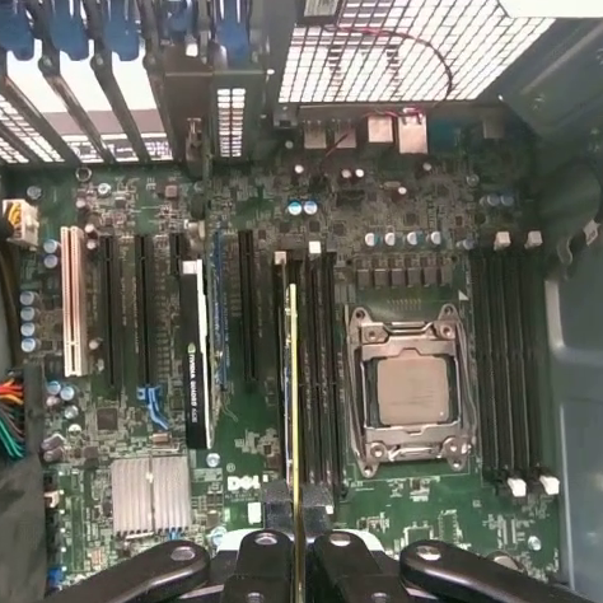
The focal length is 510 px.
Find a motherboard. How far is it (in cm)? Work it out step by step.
Location: (337, 298)
Opposite edges: (48, 392), (538, 348)
Apparent size = sqrt((538 - 48)**2 + (392 - 348)**2) = 492 px
True size ~ 29.8 cm
Depth = focal length * true size / apparent size = 510 * 29.8 / 492 = 30.9 cm
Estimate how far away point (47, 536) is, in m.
0.291
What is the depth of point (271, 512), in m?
0.142
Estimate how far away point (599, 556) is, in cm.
28.0
